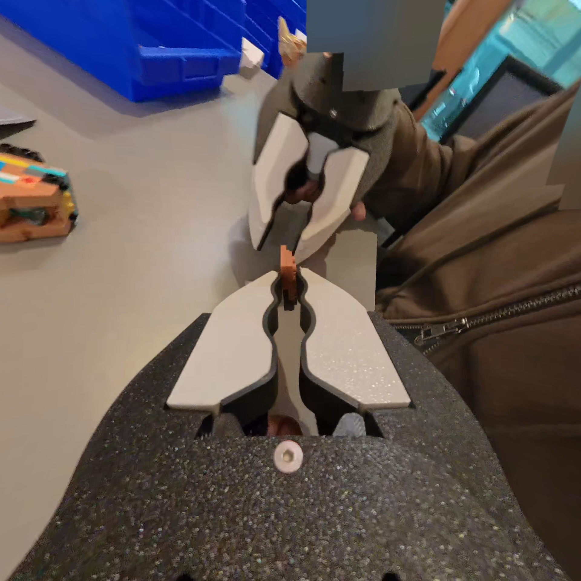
Q: Tell me how far it is between the spot at pixel [248, 178] and the spot at pixel [11, 544].
1) 31 centimetres
2) 11 centimetres
3) 50 centimetres
4) 19 centimetres
A: 1)
Q: Tell me how far it is between the spot at pixel [37, 491] and the spot at pixel [479, 546].
1) 6 centimetres
2) 10 centimetres
3) 15 centimetres
A: 3)
Q: Tell me how far it is between the spot at pixel [265, 284] and the spot at pixel [234, 166].
1) 8 centimetres
2) 23 centimetres
3) 40 centimetres
4) 14 centimetres
A: 2)
Q: How much distance separates the camera from the spot at pixel [479, 546]?
1) 4 centimetres
2) 2 centimetres
A: 1)
Q: Which of the spot at pixel [11, 544] or the spot at pixel [248, 178] is the shorter distance from the camera?
1) the spot at pixel [248, 178]
2) the spot at pixel [11, 544]
A: 2)
Q: Which is the more distant of the spot at pixel [457, 296] and the spot at pixel [37, 491]?
1) the spot at pixel [457, 296]
2) the spot at pixel [37, 491]
A: 1)
Q: Estimate depth: the spot at pixel [234, 166].
1) 29 centimetres
2) 50 centimetres
A: 1)
Q: How far into the scene is the spot at pixel [265, 284], counting from the camera?
1) 11 centimetres
2) 24 centimetres
3) 2 centimetres
4) 5 centimetres
A: 1)
